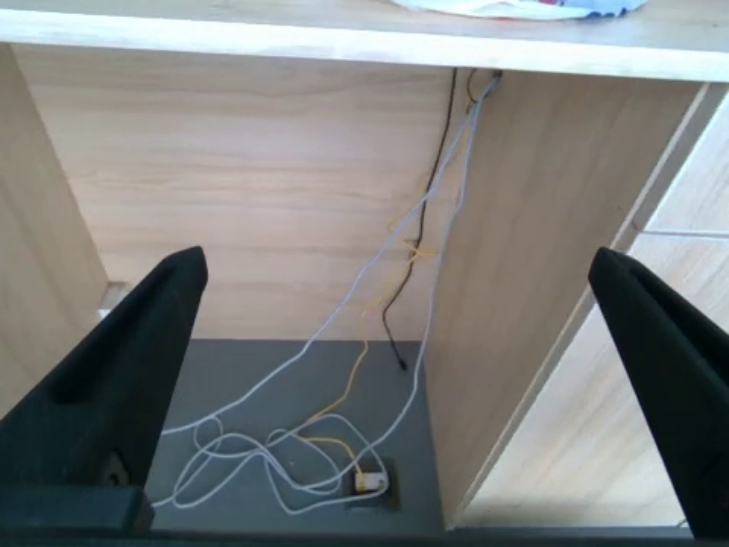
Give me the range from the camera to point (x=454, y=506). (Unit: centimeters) around 96.4 centimeters
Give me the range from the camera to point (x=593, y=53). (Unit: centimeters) around 32.3 centimeters
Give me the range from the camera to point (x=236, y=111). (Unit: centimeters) around 86.9 centimeters
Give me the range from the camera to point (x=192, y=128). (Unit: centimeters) around 88.8 centimeters
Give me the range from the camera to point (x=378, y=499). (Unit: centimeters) around 106.7 centimeters
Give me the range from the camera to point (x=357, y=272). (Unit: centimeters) around 113.9 centimeters
